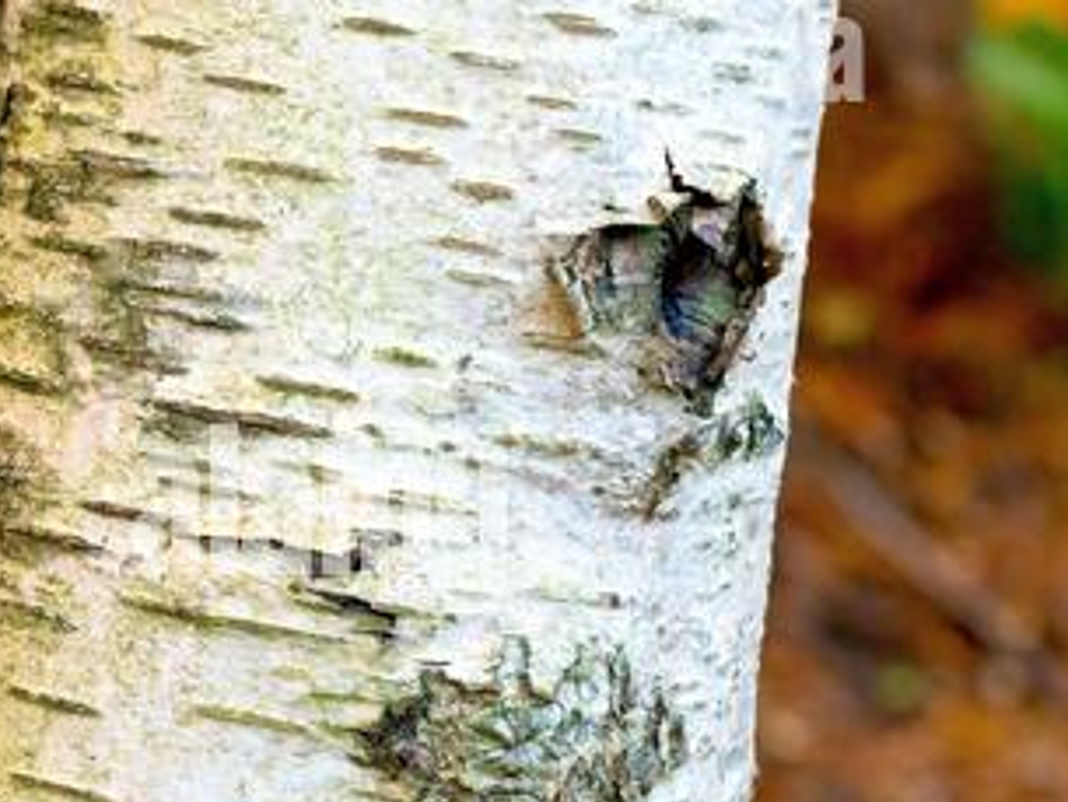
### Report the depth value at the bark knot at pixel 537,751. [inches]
34.2 inches

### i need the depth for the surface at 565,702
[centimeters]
86.7 centimeters

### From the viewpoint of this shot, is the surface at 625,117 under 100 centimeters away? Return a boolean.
true

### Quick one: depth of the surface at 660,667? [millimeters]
885 millimeters

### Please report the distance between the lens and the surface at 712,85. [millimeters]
860 millimeters

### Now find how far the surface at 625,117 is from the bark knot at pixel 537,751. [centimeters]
14.7 centimeters

